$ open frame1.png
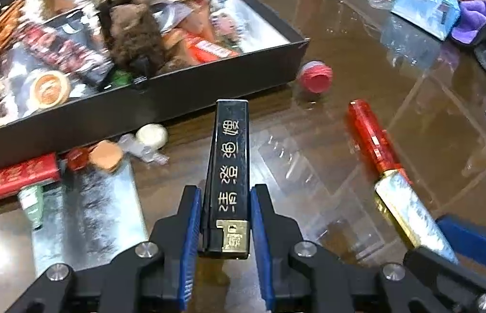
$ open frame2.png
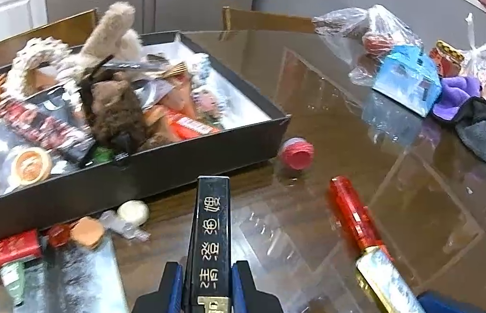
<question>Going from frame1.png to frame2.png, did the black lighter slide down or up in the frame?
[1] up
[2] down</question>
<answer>2</answer>
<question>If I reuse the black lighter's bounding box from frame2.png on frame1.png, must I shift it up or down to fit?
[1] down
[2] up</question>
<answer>2</answer>
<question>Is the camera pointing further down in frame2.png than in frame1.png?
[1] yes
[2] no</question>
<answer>2</answer>
